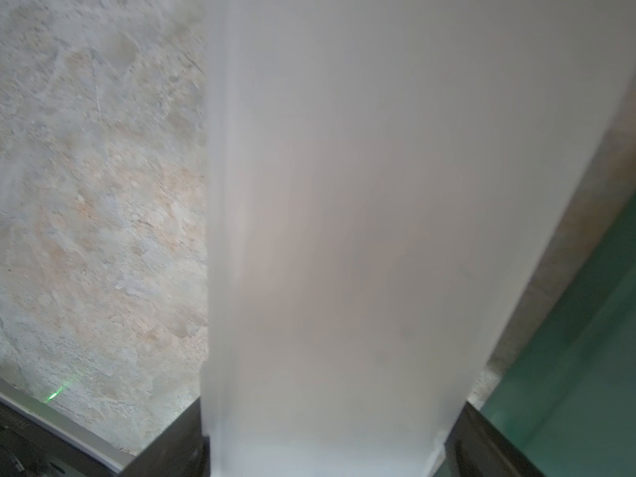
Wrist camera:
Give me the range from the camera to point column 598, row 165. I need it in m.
Maybe 0.076 m.
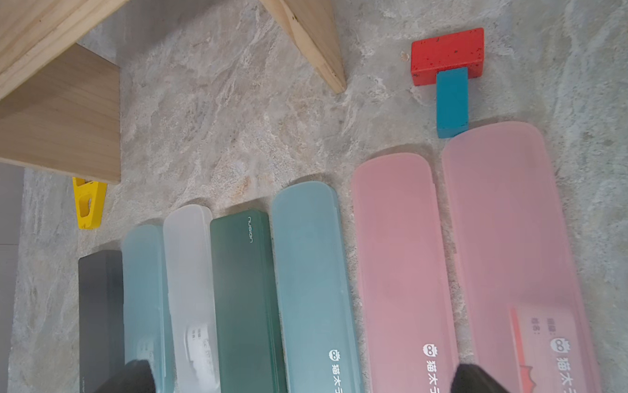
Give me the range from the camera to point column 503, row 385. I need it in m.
Maybe 0.255 m.
